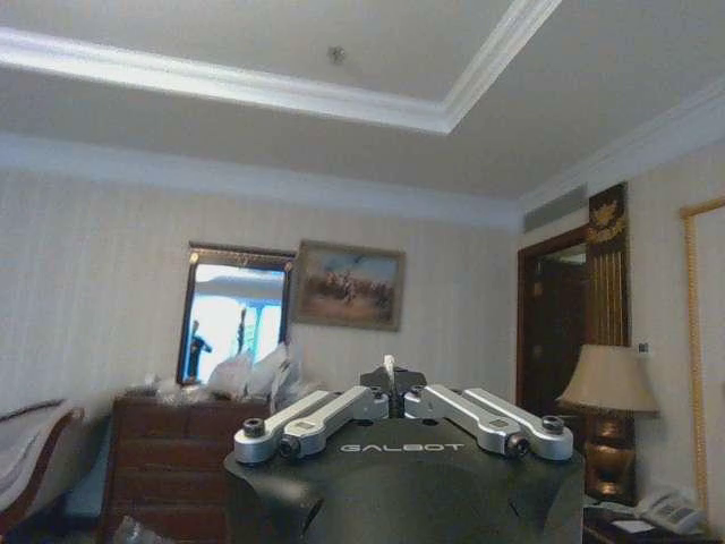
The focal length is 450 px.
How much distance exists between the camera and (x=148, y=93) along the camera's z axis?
2.394 metres

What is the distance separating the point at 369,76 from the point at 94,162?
210.6 cm

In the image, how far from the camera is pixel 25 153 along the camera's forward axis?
304.0 centimetres

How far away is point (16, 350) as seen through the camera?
9.407 ft

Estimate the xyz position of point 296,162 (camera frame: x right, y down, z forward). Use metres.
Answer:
(-0.490, -0.828, 3.195)

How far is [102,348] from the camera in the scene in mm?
2974

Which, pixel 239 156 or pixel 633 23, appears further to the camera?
pixel 239 156

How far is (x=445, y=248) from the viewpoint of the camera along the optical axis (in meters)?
3.575

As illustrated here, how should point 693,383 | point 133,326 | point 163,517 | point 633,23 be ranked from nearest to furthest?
point 633,23 < point 693,383 < point 163,517 < point 133,326

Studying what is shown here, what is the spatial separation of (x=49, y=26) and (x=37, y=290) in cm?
168.0

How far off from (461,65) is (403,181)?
4.278 feet

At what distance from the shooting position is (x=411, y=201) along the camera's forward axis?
357.2cm

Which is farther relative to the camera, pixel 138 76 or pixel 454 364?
pixel 454 364

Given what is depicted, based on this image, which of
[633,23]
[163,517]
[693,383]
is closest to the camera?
[633,23]

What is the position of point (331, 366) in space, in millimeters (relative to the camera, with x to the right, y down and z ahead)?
(-243, 646, 3269)

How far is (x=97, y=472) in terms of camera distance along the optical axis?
9.323 ft

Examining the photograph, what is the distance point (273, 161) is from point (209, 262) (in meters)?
0.853

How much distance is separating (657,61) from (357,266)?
216.7 centimetres

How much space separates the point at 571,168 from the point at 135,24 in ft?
8.668

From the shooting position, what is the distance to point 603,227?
2.669 metres

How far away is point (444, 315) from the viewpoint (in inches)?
137.67

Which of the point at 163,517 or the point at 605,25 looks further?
the point at 163,517

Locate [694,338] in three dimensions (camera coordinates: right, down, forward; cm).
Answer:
(152.1, 27.6, 203.9)
